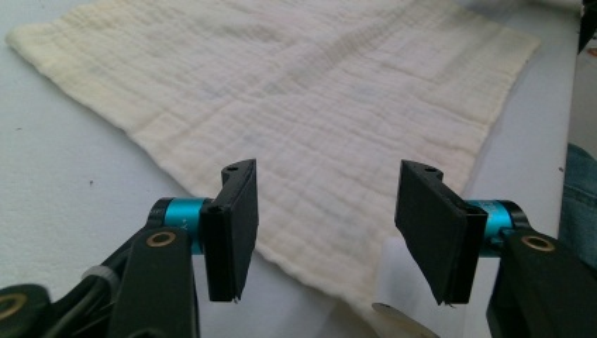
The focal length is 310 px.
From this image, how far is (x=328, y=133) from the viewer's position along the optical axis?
17.9cm

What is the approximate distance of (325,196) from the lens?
0.15 metres

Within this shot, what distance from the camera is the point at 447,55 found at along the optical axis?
0.794 feet

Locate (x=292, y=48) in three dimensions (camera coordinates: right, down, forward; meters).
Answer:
(-0.005, -0.090, 0.229)

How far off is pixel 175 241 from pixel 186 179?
9.1cm

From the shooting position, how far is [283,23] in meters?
0.25

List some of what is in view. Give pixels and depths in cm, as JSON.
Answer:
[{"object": "cloth", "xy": [303, 99], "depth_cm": 19.5}]

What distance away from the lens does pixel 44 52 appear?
202 millimetres

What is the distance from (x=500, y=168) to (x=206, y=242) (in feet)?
0.56

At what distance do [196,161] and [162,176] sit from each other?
0.02 meters

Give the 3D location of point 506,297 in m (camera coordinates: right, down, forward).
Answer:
(0.045, 0.028, 0.066)

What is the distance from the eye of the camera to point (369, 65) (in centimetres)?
22.4

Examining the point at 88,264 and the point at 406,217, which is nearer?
the point at 406,217

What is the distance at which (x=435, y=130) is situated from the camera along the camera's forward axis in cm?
18.8

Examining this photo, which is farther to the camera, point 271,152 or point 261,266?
point 271,152

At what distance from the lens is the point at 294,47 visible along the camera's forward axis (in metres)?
0.23

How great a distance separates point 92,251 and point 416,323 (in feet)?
0.44
